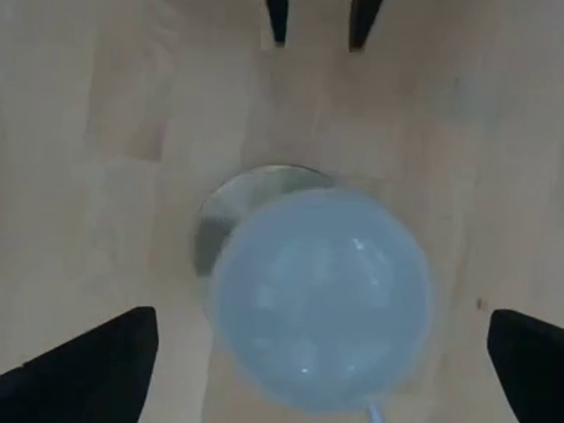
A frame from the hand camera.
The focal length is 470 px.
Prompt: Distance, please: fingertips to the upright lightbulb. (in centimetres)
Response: 1.3 cm

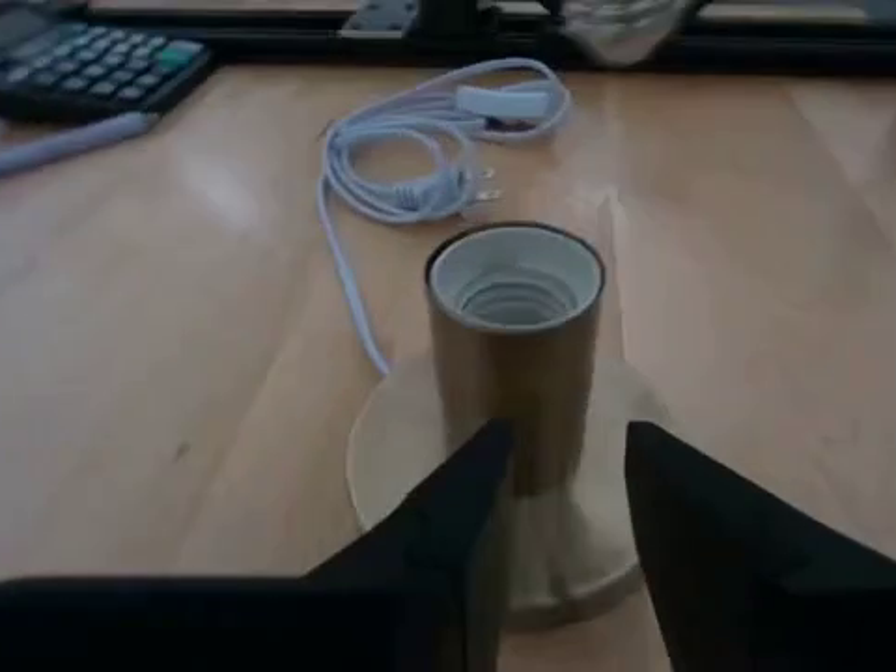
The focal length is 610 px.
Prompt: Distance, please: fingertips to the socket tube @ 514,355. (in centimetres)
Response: 1.9 cm

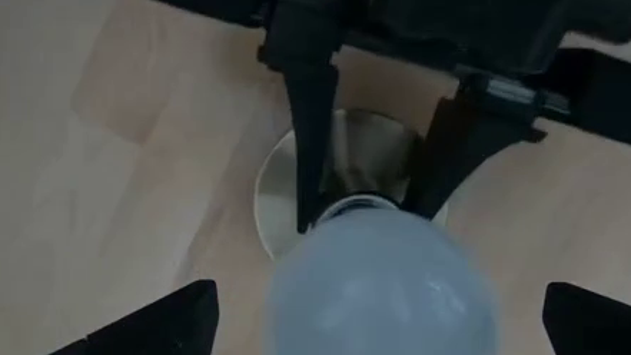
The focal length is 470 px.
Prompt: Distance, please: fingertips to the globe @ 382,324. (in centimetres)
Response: 0.7 cm

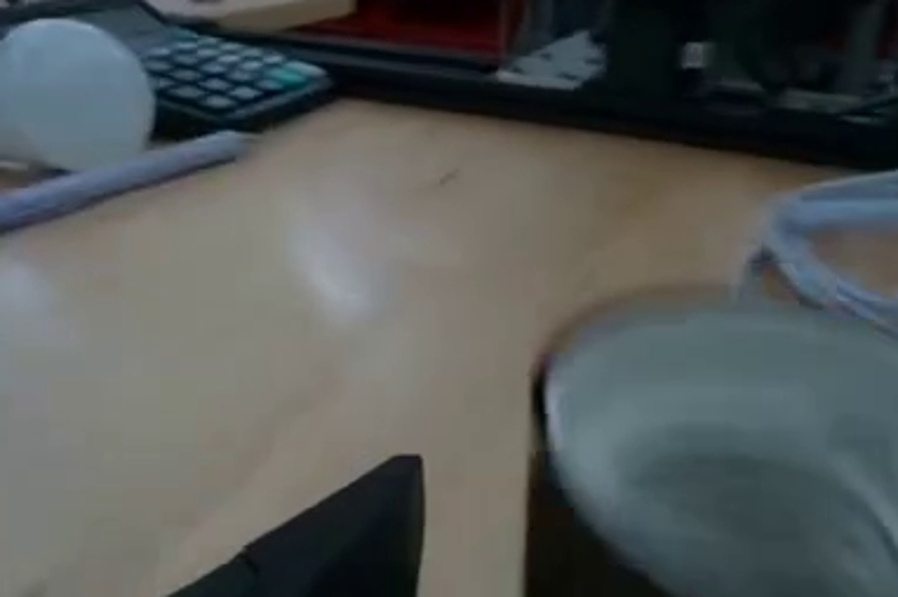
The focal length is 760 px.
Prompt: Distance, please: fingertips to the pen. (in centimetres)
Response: 28.2 cm

